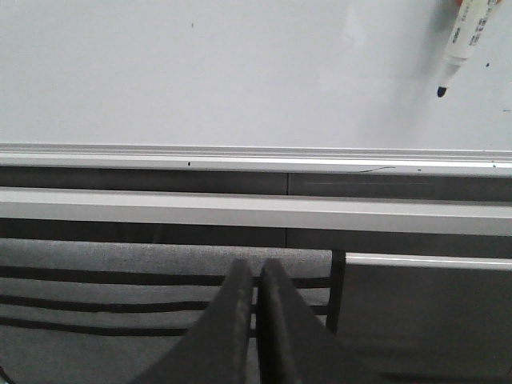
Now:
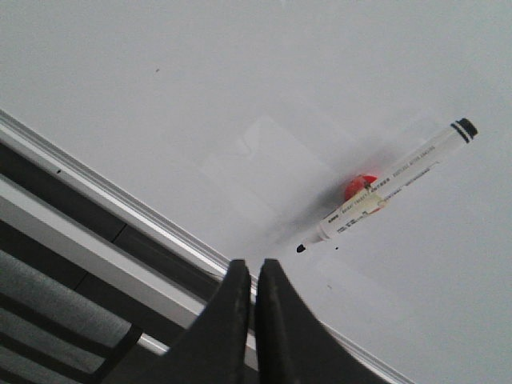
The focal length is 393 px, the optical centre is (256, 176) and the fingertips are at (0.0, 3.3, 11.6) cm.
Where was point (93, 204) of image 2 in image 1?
[243, 172]
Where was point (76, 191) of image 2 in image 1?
[218, 171]
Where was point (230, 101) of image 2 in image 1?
out of view
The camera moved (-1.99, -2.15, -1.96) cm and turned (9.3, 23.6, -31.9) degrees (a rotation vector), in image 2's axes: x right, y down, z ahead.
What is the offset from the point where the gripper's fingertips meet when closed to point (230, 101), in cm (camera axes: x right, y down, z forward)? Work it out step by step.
Match in image 1: out of view, so can't triangulate
Estimated depth ≈ 25.2 cm
Right of the camera = (x - centre x) · depth / focal length = (230 - 256) · 25.2 / 393 = -1.7 cm
Down from the camera = (y - centre y) · depth / focal length = (101 - 176) · 25.2 / 393 = -4.8 cm
Offset = (right, down, depth) - fingertips = (-1.7, -4.8, 25.2) - (0.0, 3.3, 11.6) = (-1.7, -8.1, 13.6) cm
If I closed now, would that point be between the fingertips? no
